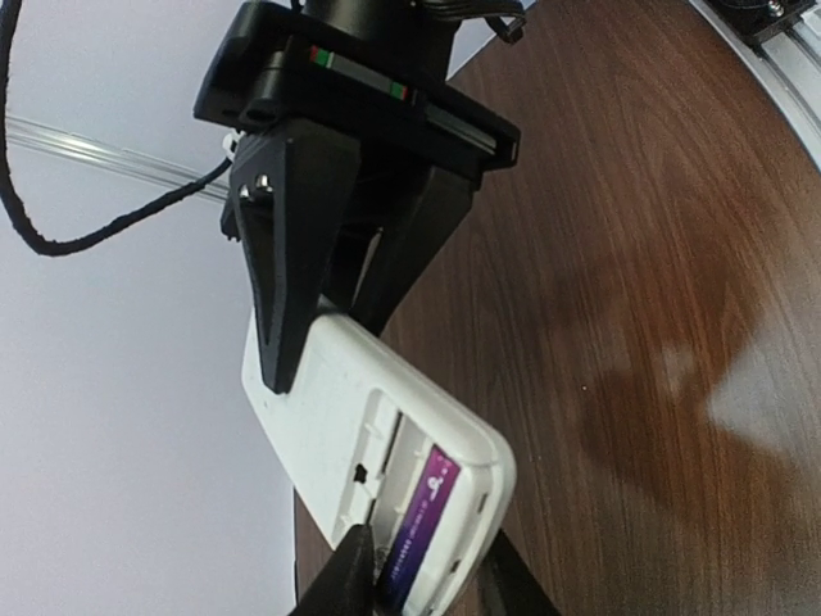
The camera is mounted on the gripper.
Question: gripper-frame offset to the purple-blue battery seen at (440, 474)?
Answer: Right 0.1 inches, then up 1.2 inches, then back 0.2 inches.

